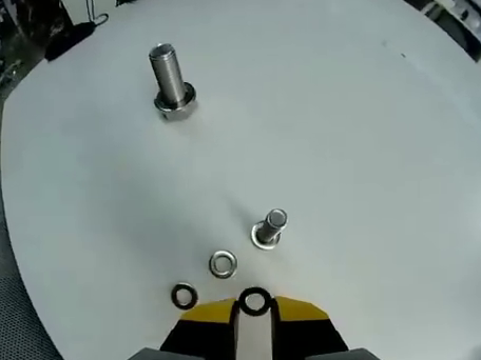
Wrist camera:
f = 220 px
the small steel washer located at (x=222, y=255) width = 0.7 inches
